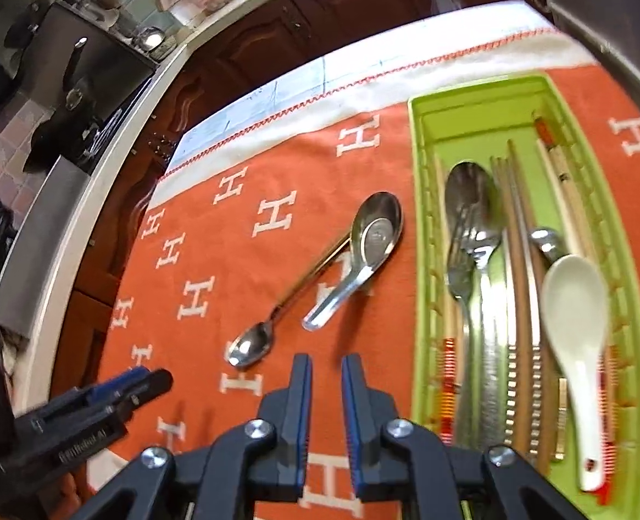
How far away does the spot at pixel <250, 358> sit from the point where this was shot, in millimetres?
253 mm
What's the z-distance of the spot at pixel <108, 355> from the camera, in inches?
15.5 in
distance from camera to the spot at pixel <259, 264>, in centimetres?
30.7 cm
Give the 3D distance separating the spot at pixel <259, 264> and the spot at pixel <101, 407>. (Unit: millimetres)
190 mm
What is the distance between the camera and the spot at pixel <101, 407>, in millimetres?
150 mm
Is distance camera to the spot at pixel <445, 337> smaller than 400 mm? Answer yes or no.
Yes
